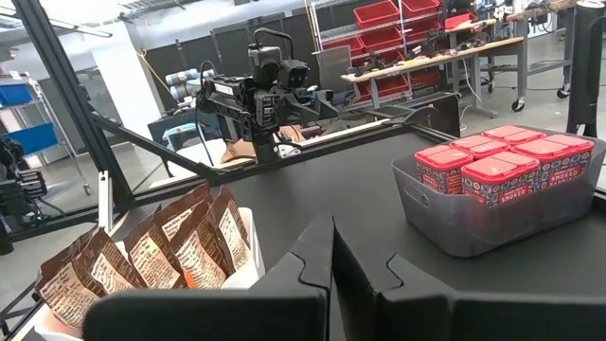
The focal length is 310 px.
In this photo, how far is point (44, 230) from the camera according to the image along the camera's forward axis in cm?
72.6

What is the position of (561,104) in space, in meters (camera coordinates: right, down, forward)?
(2.652, -0.694, 3.116)

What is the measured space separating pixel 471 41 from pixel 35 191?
164.60 inches

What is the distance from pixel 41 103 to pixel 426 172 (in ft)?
16.001

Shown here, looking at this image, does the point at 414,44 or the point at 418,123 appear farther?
the point at 414,44

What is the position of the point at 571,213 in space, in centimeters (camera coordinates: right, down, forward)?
(29.5, 4.6, 33.4)

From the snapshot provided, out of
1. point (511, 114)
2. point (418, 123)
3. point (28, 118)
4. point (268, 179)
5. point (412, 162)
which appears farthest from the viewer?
point (28, 118)

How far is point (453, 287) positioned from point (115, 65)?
533.0cm

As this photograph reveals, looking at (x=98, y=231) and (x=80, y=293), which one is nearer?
(x=80, y=293)

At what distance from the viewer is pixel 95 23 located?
4384 millimetres

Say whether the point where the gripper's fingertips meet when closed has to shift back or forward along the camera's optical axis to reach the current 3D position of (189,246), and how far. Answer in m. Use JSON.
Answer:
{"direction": "forward", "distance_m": 0.167}

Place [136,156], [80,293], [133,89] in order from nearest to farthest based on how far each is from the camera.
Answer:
[80,293]
[133,89]
[136,156]

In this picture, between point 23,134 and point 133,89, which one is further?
point 133,89

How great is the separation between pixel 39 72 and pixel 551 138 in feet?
17.910

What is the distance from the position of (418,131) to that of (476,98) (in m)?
3.703

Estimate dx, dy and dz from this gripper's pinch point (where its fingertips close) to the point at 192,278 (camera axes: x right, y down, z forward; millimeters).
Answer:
(-115, 81, 175)

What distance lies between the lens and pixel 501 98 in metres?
3.819

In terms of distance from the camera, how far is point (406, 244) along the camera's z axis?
37.5 centimetres

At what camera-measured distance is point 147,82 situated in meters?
4.594

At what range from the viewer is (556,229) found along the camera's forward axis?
1.100 ft

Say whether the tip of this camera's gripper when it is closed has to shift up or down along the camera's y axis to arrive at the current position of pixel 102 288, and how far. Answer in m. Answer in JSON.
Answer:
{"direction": "down", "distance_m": 0.083}

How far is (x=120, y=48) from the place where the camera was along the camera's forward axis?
442.1 centimetres

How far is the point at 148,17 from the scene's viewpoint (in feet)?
14.716

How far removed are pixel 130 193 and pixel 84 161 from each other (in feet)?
14.624

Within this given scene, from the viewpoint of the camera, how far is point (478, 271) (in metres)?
0.309

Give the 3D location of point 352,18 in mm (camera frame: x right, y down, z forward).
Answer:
(718, -2281, 4522)

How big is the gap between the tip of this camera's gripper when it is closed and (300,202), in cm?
44.6
